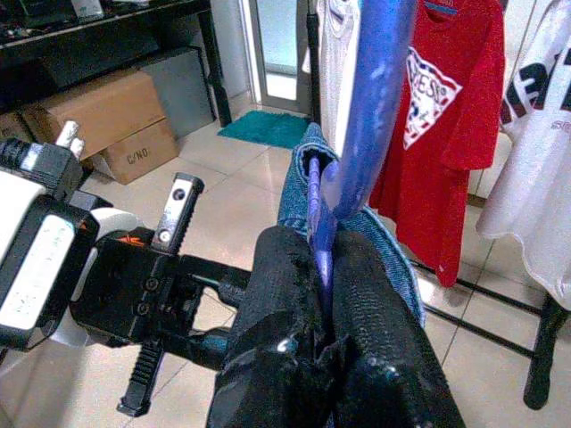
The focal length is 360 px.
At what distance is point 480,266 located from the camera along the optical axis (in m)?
0.993

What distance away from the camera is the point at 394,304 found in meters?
0.065

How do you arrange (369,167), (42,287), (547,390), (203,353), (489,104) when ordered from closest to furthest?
(369,167) < (42,287) < (203,353) < (489,104) < (547,390)

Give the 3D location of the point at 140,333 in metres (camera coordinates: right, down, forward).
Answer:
(-0.062, 0.055, 0.159)

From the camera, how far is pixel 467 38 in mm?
559

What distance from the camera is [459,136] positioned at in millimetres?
594

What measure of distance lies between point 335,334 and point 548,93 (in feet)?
2.496

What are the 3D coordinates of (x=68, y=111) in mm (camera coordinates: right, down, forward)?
(-750, -341, 1273)

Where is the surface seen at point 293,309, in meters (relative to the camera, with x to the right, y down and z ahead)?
(0.002, 0.017, 0.061)

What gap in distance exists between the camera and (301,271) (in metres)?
0.069

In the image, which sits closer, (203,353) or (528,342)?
(203,353)

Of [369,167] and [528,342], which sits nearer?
[369,167]

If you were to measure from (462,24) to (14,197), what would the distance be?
2.100 feet

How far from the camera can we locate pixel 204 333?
17.1 cm

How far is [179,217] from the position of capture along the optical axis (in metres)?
0.185

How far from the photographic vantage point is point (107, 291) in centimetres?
16.2

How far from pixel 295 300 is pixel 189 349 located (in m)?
0.123

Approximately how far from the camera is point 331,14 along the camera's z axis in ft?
2.424

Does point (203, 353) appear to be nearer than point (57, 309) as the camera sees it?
No

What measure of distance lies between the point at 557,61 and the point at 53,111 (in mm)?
1429

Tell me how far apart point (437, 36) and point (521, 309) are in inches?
27.00

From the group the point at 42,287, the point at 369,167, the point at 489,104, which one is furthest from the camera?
the point at 489,104
